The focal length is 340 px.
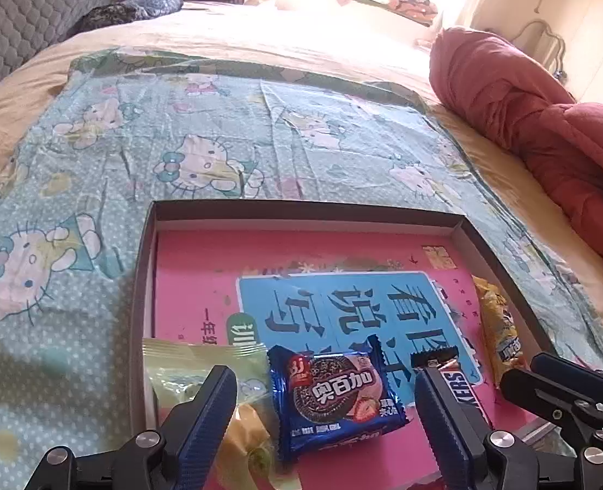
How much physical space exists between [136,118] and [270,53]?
17.68 inches

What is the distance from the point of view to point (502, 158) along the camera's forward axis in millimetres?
655

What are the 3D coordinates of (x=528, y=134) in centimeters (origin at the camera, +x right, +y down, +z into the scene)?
(53.0, -28.3, 64.4)

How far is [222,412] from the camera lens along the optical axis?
9.8 centimetres

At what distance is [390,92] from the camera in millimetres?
648

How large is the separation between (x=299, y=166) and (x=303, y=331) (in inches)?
8.27

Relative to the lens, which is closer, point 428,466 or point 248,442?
point 248,442

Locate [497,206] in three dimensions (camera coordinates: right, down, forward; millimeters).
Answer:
(299, -67, 455)

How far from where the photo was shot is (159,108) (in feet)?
1.30

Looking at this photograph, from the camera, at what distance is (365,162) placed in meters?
0.42

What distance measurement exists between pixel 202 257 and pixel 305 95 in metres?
0.40

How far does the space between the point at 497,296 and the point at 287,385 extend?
0.20 metres

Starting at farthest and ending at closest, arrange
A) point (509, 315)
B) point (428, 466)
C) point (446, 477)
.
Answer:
point (509, 315), point (428, 466), point (446, 477)

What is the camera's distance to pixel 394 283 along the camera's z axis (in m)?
0.27

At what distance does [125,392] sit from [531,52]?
4.07m

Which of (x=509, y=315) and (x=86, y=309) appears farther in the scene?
(x=509, y=315)

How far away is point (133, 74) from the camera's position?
457 mm

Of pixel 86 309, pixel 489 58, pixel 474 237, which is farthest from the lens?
pixel 489 58

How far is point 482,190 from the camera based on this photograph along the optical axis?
0.48 metres

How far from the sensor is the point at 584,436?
8.5cm

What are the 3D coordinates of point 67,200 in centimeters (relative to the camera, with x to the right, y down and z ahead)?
(-21.2, -4.6, 24.9)

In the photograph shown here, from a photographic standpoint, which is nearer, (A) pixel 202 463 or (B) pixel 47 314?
(A) pixel 202 463

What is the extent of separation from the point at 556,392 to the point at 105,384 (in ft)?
0.80
